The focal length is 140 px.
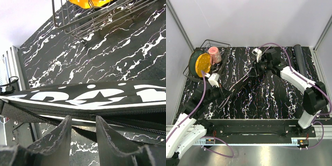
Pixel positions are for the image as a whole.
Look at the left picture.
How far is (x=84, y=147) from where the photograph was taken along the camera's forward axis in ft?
1.135

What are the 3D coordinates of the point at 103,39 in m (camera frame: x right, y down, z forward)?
(0.058, -0.124, 0.385)

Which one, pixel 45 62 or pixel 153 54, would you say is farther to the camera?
pixel 45 62

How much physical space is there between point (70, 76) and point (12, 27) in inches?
14.25

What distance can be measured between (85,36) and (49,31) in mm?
170

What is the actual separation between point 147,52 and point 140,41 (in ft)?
0.110

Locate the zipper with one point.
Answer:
(128, 112)

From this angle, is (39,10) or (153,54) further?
(39,10)

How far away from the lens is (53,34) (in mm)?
492

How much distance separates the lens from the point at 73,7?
467 millimetres

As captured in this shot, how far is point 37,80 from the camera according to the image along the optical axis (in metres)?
0.484

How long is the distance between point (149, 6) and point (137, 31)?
0.230ft

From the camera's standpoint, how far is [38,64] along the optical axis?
49.9cm

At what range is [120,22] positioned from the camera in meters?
0.369

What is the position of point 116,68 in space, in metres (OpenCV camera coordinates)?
(0.087, -0.038, 0.346)

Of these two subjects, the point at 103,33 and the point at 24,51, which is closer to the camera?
the point at 103,33

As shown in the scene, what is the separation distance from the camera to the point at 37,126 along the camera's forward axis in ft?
1.423

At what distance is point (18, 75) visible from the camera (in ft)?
1.721
